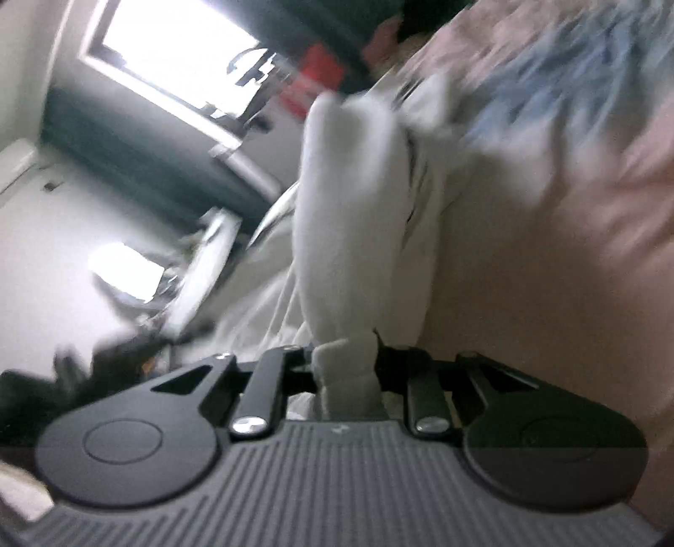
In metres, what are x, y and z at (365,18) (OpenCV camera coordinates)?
(0.097, -1.128, 1.083)

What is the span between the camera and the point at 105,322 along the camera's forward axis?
134.0cm

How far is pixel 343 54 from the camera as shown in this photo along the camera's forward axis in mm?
1209

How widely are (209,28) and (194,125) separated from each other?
0.604m

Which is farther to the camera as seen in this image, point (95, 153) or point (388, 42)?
point (95, 153)

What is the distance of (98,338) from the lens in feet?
4.179

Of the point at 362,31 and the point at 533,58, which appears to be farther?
the point at 362,31

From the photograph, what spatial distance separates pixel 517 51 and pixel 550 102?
0.145m

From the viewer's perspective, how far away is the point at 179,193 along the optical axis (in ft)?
5.868

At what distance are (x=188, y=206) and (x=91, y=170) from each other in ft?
2.660

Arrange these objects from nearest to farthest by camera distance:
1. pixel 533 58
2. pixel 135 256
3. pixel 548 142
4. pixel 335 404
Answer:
pixel 335 404 → pixel 548 142 → pixel 533 58 → pixel 135 256

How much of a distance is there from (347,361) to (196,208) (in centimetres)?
207.1

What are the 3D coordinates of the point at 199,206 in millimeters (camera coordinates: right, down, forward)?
(-939, -402, 1871)

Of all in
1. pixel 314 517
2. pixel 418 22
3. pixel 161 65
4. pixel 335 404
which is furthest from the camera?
pixel 161 65

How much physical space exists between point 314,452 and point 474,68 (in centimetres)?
46.2

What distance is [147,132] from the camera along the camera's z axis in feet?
4.973

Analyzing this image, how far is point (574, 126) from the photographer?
178mm

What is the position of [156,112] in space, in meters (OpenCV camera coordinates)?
(-1.115, -0.930, 1.462)

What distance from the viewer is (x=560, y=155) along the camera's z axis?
17.8 centimetres

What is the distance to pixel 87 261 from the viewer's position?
140.2 cm

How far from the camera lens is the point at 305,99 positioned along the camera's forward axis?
103.1 cm

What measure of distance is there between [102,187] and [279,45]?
5.003 feet

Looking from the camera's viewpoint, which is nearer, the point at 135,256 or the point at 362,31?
the point at 362,31
